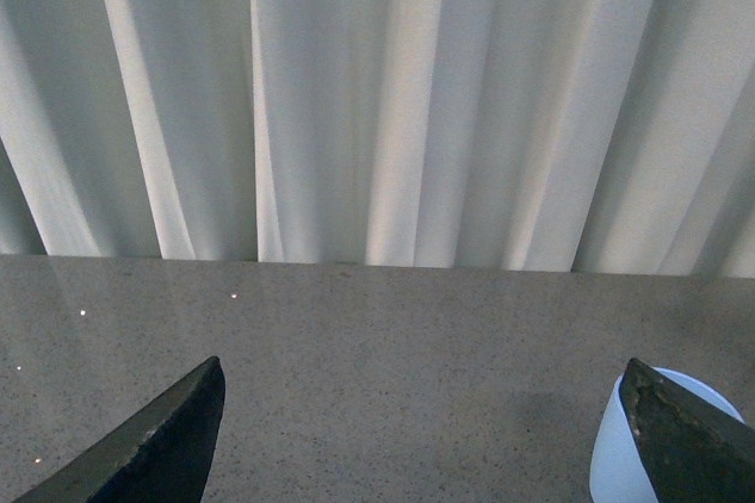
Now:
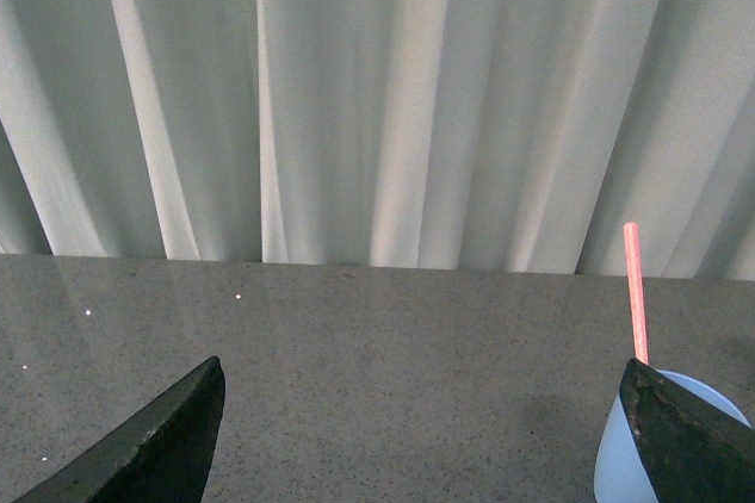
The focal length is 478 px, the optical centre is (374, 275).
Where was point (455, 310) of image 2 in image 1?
[451, 308]
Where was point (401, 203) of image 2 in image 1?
[397, 201]
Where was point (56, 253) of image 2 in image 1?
[51, 253]
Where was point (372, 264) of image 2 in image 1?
[368, 262]
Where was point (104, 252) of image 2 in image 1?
[99, 252]
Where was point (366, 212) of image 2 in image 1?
[362, 211]
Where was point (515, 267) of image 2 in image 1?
[511, 265]
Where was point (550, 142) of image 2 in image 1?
[545, 140]
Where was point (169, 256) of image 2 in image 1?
[165, 256]
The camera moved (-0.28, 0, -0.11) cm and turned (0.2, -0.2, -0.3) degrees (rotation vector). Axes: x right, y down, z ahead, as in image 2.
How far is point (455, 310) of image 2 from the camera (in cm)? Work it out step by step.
Match in image 1: (451, 308)
Lens distortion: small
Without the rotation = (451, 308) rotated by (-0.2, 0.2, 0.3) degrees = (453, 310)
Parallax in x = 453 - 455 = -2 px, too small to triangulate
Estimated depth ≈ 57.4 cm
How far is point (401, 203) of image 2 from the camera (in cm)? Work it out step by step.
Match in image 1: (397, 201)
Lens distortion: small
Without the rotation = (397, 201) rotated by (-0.2, 0.2, 0.3) degrees = (399, 203)
Parallax in x = 399 - 401 = -2 px, too small to triangulate
Estimated depth ≈ 59.6 cm
